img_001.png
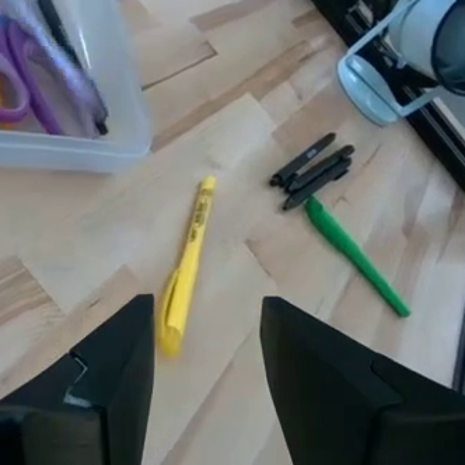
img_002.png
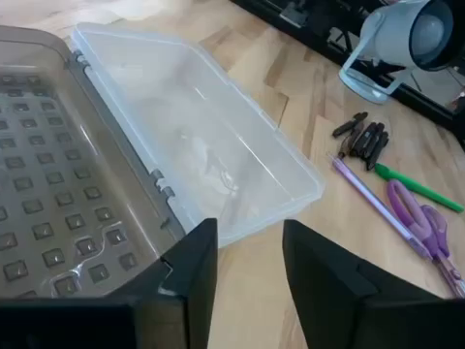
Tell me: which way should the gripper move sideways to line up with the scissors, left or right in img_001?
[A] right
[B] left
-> B
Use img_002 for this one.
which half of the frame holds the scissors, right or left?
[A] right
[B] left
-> A
